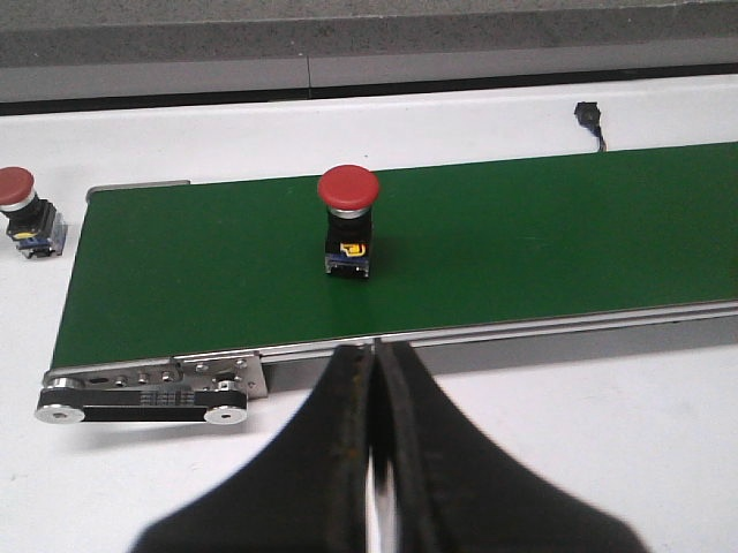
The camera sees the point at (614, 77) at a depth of 643 mm.
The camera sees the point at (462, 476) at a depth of 69 mm.
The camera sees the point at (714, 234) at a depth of 421 mm.
